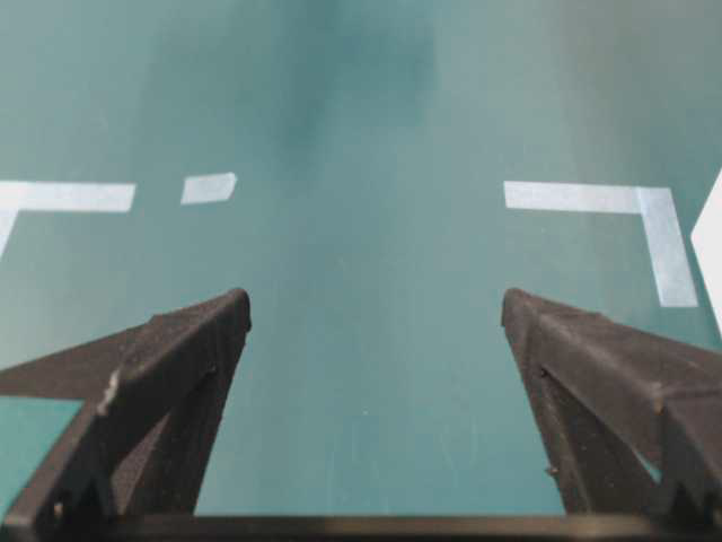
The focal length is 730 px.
Relative to pixel (172, 325), how far back does pixel (474, 321) sit in cm? Answer: 21.5
quick check: pixel (692, 143) or pixel (138, 481) closer to cam? Answer: pixel (138, 481)
Work out how far pixel (283, 203) is from the camera's viewpoint. Measure in cm. Answer: 37.7
Let me check the distance from pixel (344, 399) to pixel (172, 325). Measure in cm. Answer: 20.1
If I'm looking through this camera, how far away is pixel (344, 399) in cm? Answer: 31.9
From this vantage point, how far off is pixel (240, 440) in cm? Answer: 30.8
Calculate the distance from pixel (240, 440) to pixel (692, 143). Measure in cm. Answer: 28.8
